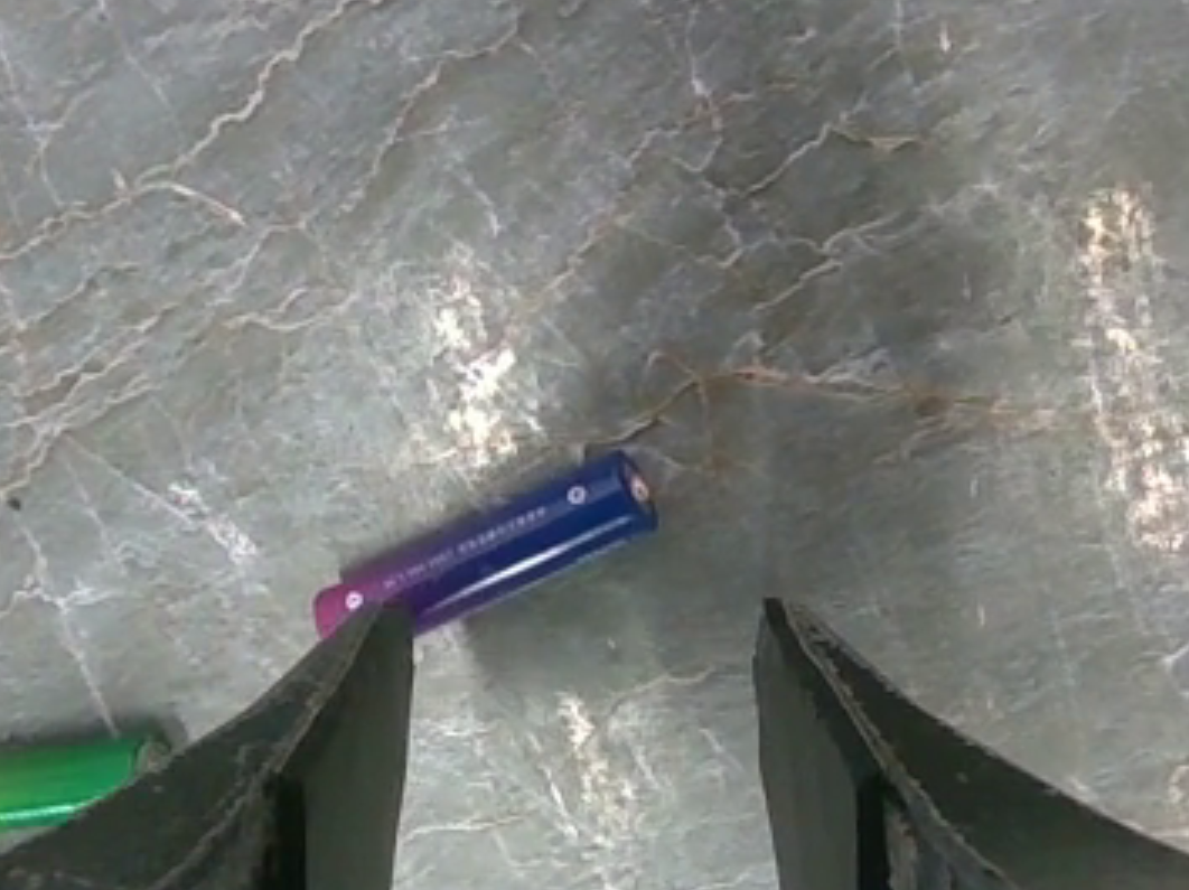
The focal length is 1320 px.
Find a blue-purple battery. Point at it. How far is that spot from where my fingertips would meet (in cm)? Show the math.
Where the fingertips would meet: pixel (578, 640), depth ≈ 14.9 cm
Blue-purple battery: pixel (592, 508), depth ≈ 15.4 cm
Ahead = object depth - fingertip depth = 15.4 - 14.9 = 0.5 cm
Right of the fingertips ≈ 0.2 cm
Down from the fingertips ≈ -1.5 cm
Distance = sqrt(ahead^2 + right^2 + down^2) = sqrt(0.5^2 + 0.2^2 + (-1.5)^2) = 1.6 cm
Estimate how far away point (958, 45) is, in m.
0.137
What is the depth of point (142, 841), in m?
0.084
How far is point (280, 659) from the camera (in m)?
0.171
